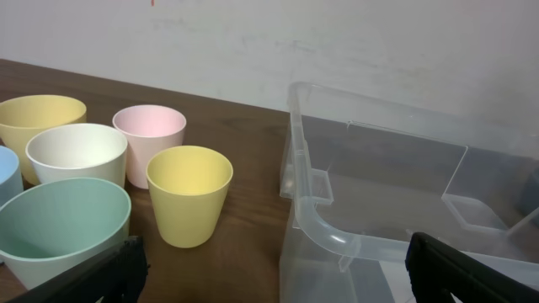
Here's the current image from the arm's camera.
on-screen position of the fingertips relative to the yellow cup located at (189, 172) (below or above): below
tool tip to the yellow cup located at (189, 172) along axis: 182 mm
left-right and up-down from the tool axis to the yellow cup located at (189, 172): 87 mm left and 76 mm down
